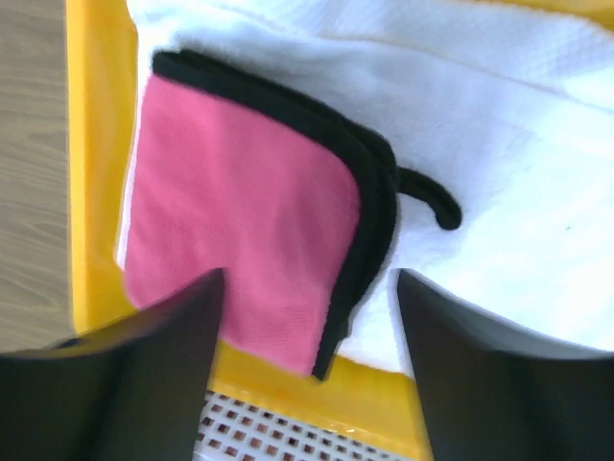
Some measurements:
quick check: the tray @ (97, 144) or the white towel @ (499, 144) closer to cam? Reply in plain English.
The white towel is nearer.

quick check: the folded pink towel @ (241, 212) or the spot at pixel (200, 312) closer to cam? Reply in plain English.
The spot at pixel (200, 312) is nearer.

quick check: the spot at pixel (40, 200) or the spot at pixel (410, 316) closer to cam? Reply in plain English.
The spot at pixel (410, 316) is nearer.

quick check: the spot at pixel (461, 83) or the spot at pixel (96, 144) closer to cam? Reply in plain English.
The spot at pixel (461, 83) is nearer.

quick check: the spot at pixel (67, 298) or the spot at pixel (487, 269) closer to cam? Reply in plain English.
The spot at pixel (487, 269) is nearer.

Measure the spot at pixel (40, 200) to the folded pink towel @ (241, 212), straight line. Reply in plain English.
That's roughly 22.4 cm.

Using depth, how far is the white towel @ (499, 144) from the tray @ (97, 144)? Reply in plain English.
They're about 21.4 cm apart.

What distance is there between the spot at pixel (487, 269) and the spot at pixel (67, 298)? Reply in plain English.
I'd say 33.8 cm.

